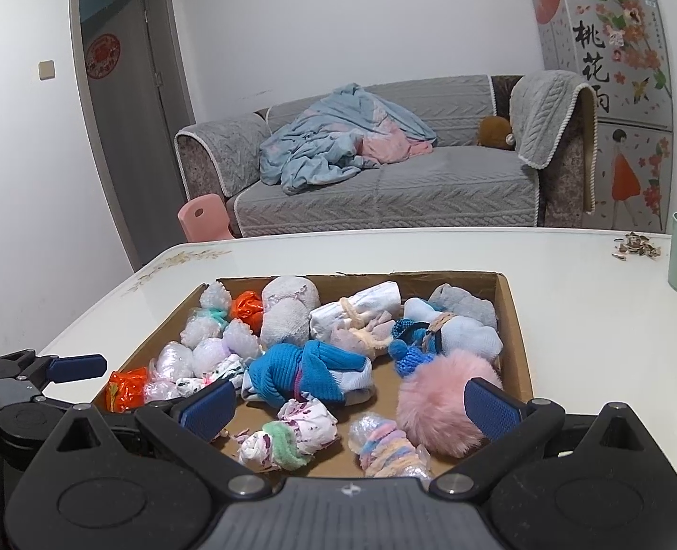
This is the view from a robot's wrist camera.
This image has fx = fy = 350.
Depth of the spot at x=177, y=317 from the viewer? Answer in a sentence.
From where the picture was taken, the spot at x=177, y=317 is about 29.1cm away.
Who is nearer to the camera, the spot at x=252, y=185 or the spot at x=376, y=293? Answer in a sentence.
Weighing the spot at x=252, y=185 against the spot at x=376, y=293 for camera distance, the nearer is the spot at x=376, y=293.
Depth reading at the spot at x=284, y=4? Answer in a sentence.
From the lens, the spot at x=284, y=4 is about 126.9cm away.
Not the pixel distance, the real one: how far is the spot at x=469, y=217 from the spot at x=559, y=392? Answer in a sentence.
The spot at x=469, y=217 and the spot at x=559, y=392 sit about 83.4cm from each other.
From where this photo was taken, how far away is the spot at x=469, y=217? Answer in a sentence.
The depth of the spot at x=469, y=217 is 96.2cm.
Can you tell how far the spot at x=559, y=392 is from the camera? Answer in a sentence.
The camera is separated from the spot at x=559, y=392 by 19.8cm.
